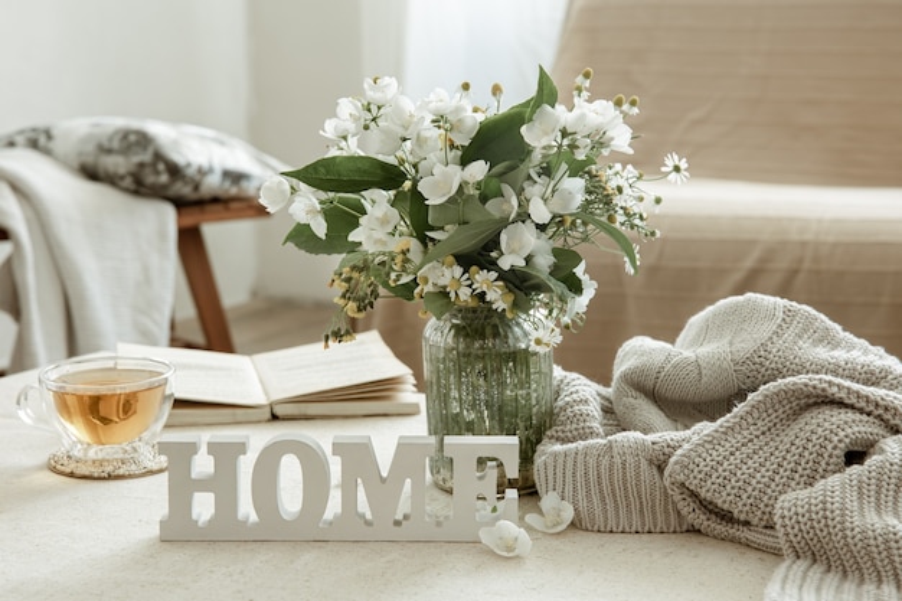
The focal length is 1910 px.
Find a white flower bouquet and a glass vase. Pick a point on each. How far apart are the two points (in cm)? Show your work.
White flower bouquet: pixel (469, 201), depth ~ 139.4 cm
Glass vase: pixel (486, 386), depth ~ 146.6 cm
Gap in the image plane ~ 13.9 cm
Depth gap = 146.6 - 139.4 = 7.2 cm
Distance = sqrt(gap in the image plane**2 + depth gap**2) = sqrt(13.9**2 + 7.2**2) = 15.7 cm
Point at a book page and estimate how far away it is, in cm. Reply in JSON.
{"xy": [326, 366], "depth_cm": 177.5}
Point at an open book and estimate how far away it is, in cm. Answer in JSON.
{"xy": [287, 382], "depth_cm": 174.1}
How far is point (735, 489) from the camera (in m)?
1.409
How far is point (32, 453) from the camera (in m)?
1.615
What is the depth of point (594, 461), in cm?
146.2
